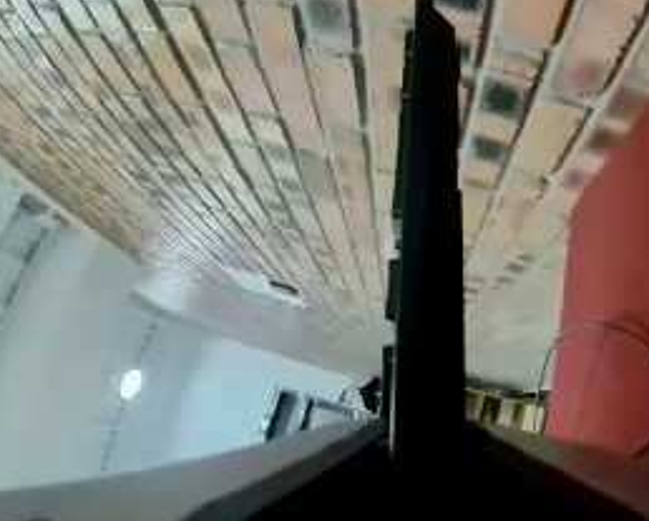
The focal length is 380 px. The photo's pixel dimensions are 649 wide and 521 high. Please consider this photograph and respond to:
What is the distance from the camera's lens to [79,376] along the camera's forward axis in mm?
1995

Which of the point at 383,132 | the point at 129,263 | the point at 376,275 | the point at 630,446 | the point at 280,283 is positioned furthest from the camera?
the point at 129,263

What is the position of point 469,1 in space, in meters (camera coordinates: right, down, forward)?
(0.105, -0.207, 0.248)

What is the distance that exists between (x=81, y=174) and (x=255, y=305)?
121.1 centimetres

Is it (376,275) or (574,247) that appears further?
(376,275)

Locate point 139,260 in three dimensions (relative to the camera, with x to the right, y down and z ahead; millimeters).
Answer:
(-1035, 8, 2142)

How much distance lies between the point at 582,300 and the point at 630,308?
103 mm

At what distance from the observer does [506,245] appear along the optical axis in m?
0.589

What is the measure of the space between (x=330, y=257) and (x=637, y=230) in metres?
0.755

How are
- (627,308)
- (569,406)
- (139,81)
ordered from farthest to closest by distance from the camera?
1. (139,81)
2. (569,406)
3. (627,308)

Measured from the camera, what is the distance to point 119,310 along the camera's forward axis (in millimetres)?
2193

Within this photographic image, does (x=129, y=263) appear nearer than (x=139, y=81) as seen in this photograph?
No

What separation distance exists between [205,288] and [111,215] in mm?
847

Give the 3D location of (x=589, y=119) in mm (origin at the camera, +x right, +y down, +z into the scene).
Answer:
(253, -138, 296)

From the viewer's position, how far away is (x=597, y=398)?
25.6 cm

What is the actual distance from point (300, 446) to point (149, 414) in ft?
19.141

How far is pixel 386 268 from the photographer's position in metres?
0.890

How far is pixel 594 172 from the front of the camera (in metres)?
0.354

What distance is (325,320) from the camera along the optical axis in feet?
6.081

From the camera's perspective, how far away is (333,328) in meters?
2.007

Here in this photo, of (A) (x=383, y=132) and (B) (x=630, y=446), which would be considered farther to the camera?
(A) (x=383, y=132)

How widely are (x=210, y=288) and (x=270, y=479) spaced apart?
211.5 centimetres

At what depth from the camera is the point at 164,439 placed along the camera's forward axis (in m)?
4.937
